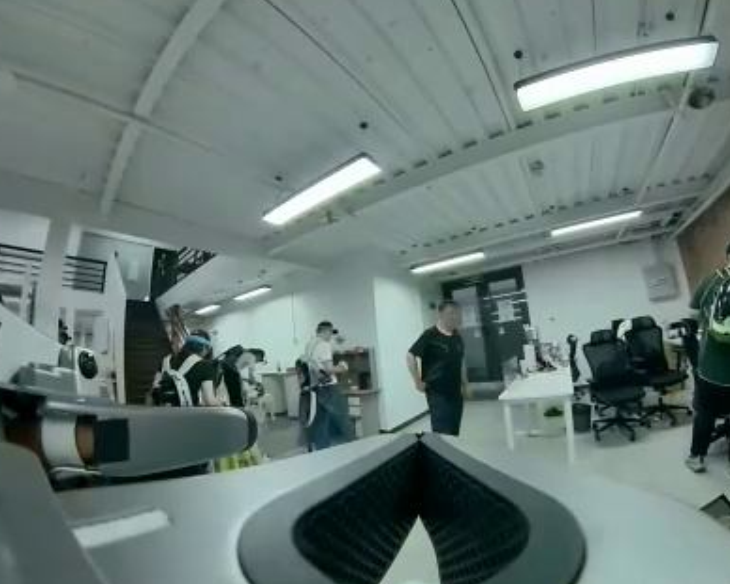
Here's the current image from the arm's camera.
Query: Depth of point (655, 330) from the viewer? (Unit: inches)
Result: 88.5 in
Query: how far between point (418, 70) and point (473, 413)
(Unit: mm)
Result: 4566 mm
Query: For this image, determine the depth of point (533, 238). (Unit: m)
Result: 3.952 m
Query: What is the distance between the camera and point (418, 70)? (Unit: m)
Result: 1.464 m
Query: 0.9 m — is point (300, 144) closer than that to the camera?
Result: No
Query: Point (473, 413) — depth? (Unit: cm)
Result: 418.4 cm
